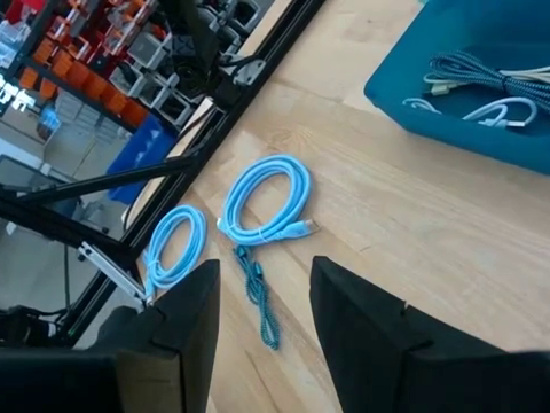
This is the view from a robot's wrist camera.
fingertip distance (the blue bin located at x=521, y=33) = 15 inches.
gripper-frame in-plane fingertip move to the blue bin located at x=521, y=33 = Right 10 inches and up 3 inches.
